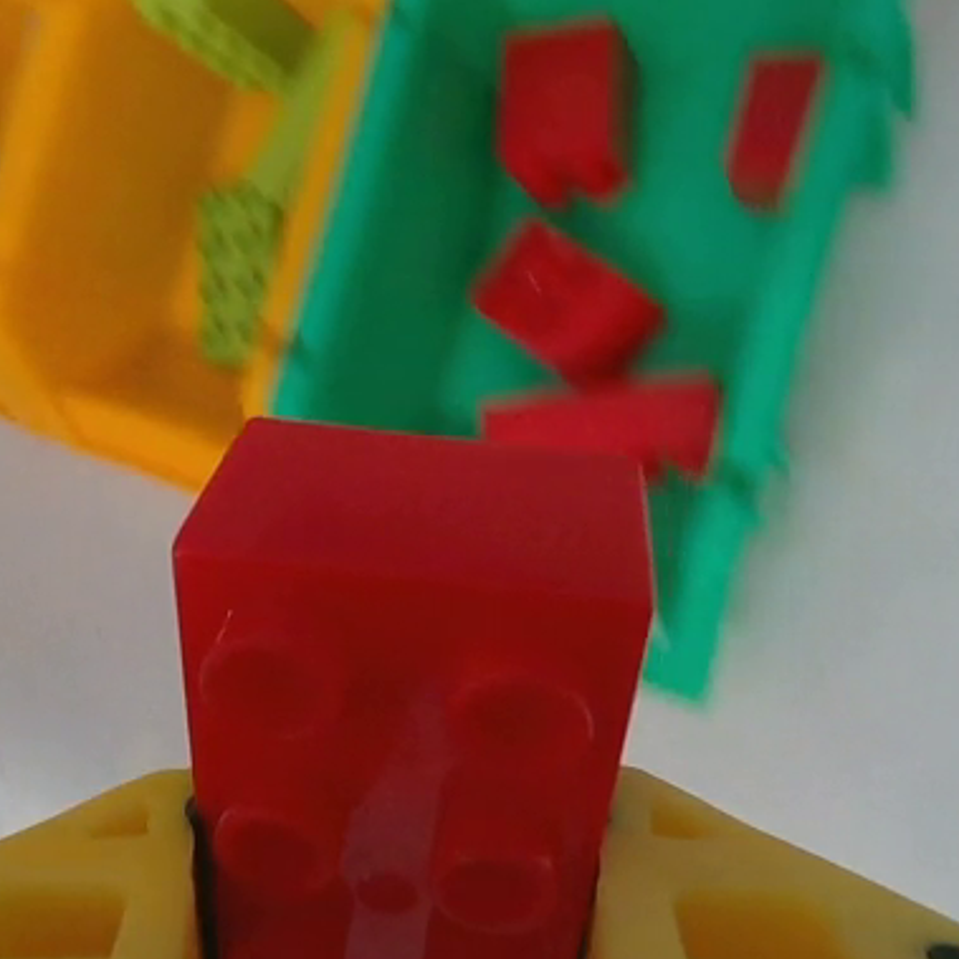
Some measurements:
Operator: To remove the part of the green container near column 686, row 628 from the shot by discarding one half, left or right, which half goes?
Robot: Right
Operator: If the green container near column 686, row 628 were pushed to the right in the image, would it end up nearer the photo's centre?
Robot: No
